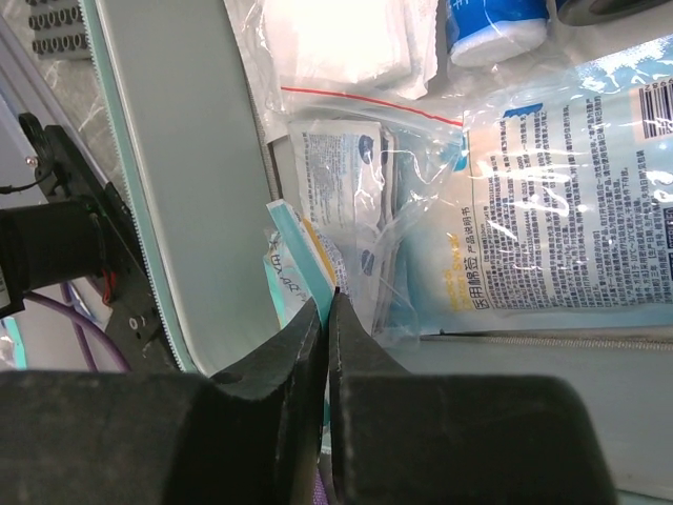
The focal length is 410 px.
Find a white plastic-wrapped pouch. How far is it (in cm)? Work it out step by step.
Pixel: (548, 231)
Endpoints: (536, 83), (545, 329)
Size in pixels = sqrt((545 - 536)^2 + (329 - 83)^2) = 246 px
True size ≈ 8.7 cm
Distance from the camera = focal length * true size / size in pixels = 410 * 8.7 / 246 = 14.5 cm
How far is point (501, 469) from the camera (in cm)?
2.9
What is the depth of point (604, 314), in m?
0.139
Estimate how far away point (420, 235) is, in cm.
17.1
